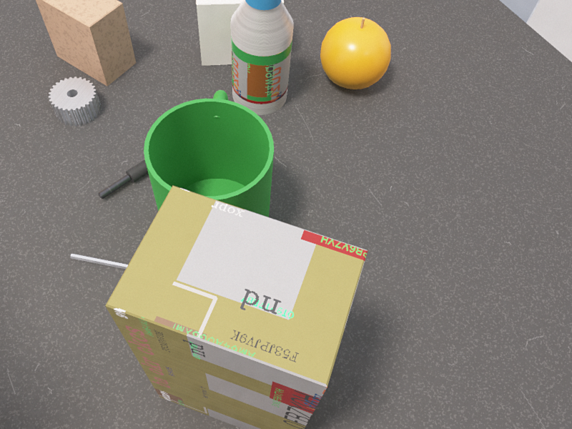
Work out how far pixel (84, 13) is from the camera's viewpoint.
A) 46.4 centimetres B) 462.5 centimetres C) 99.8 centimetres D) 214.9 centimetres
A
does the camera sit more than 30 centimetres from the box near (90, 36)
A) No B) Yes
B
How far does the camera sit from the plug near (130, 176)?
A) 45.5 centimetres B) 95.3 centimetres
A
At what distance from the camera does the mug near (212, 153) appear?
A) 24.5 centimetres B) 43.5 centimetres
B
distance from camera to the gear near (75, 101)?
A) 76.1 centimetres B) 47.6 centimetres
B
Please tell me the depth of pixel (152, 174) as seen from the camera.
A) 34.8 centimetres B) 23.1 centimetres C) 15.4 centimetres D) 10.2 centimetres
A
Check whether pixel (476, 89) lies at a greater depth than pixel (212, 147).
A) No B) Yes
B
